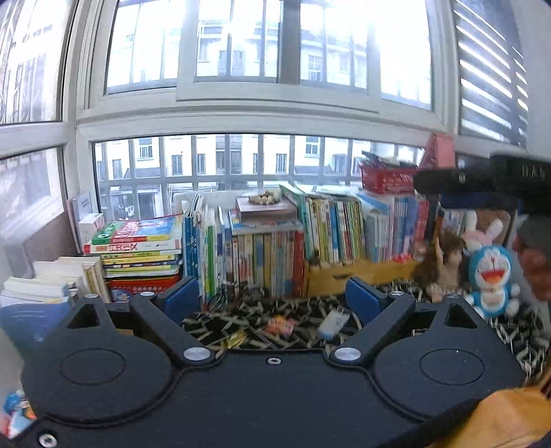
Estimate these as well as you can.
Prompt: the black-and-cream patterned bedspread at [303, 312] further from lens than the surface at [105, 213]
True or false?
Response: false

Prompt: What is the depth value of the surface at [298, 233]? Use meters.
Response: Approximately 0.729m.

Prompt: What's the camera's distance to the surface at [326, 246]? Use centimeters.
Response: 81.9cm or so.

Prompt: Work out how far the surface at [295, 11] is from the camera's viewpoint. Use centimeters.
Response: Maybe 66.0cm.

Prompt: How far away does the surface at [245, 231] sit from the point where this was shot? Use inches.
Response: 27.7in or so.

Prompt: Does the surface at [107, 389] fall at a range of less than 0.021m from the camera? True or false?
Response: false

